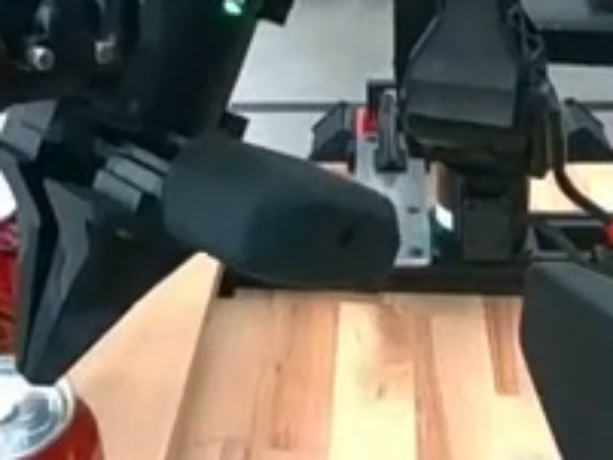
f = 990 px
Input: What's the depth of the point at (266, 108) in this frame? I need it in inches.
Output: roughly 121.3 inches
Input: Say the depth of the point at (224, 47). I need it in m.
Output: roughly 0.290 metres
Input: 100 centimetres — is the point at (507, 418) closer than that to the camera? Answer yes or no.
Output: yes
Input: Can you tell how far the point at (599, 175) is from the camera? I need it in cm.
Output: roughly 78.7 centimetres
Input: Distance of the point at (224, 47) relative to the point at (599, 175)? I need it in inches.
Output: roughly 21.7 inches
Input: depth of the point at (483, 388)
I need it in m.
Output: roughly 0.590 metres
